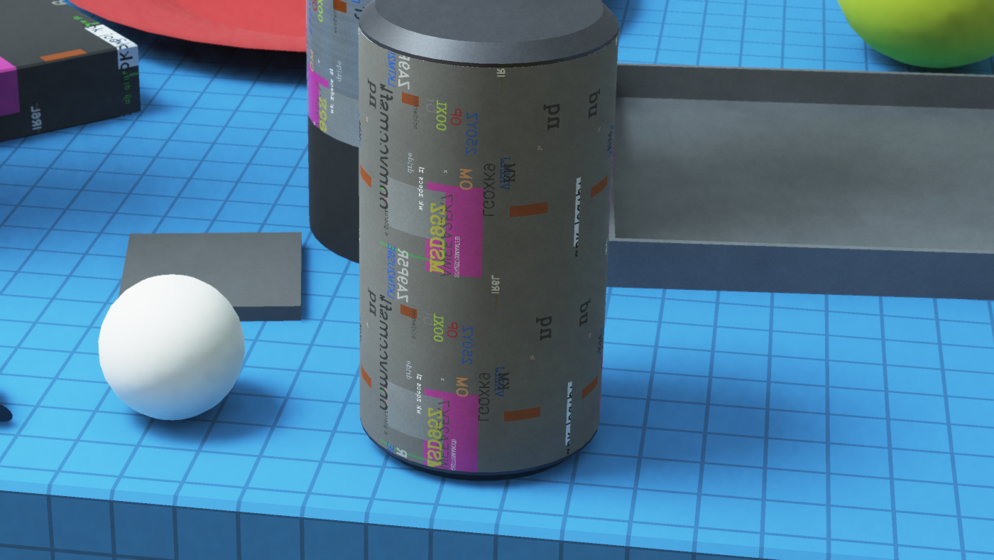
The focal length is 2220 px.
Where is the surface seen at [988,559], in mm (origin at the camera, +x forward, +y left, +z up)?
(559, -124, -70)

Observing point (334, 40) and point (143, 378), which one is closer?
point (143, 378)

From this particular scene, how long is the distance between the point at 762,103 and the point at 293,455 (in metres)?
0.31

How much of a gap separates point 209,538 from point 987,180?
13.11 inches

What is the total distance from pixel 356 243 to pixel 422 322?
144 millimetres

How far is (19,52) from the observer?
2.639 feet

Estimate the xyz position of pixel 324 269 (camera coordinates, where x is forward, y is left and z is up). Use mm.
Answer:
(706, 55, 3)

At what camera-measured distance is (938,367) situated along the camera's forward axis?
0.65 m

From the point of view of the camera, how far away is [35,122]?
0.80 meters

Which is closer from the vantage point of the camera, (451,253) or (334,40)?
(451,253)

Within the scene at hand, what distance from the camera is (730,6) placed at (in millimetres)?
961

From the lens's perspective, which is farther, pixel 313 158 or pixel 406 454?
pixel 313 158

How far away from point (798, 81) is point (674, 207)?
117 mm

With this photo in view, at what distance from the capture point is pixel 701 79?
2.763 feet

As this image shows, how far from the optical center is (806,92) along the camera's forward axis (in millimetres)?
843

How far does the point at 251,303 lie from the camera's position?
0.67m

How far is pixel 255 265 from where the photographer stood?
69.6 centimetres
